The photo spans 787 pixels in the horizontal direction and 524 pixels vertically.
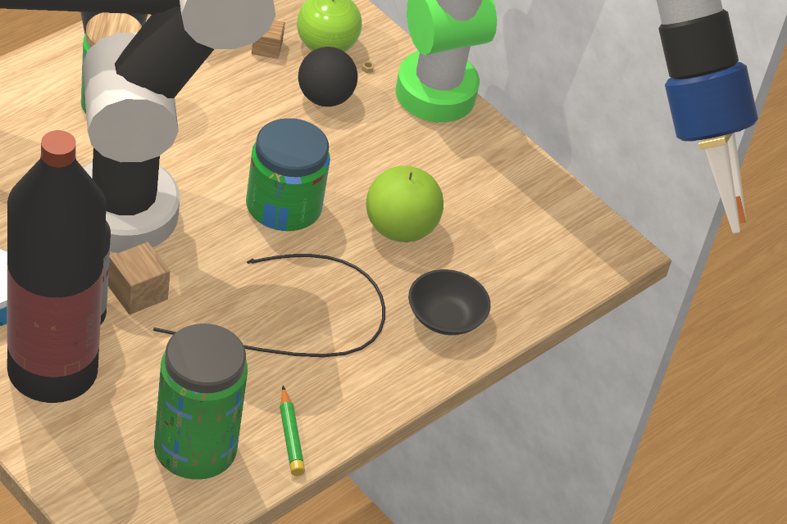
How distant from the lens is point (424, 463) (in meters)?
2.928

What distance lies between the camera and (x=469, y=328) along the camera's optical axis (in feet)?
6.952

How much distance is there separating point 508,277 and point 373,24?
1.341 ft

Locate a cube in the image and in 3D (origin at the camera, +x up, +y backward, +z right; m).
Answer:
[138,277], at (-0.016, -2.080, -0.253)

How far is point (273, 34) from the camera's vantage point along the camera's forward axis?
2370 millimetres

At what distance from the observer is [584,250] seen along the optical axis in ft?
7.386

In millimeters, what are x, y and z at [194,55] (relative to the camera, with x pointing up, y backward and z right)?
(198, -1997, -190)

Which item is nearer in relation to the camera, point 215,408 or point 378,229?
point 215,408

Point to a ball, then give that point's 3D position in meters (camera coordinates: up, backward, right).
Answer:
(328, 76), at (0.204, -2.299, -0.072)

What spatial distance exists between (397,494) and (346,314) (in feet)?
3.044

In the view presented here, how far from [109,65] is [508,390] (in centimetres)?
84.9

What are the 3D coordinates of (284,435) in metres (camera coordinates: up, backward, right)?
(-0.168, -2.019, -0.105)

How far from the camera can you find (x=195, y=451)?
194.0 centimetres

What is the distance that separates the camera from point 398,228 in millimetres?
2178

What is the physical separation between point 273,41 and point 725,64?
0.727 m

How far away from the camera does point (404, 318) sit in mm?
2152

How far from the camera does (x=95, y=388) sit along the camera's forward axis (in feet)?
6.680

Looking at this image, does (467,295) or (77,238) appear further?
(467,295)

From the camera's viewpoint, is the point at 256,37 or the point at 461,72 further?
the point at 461,72
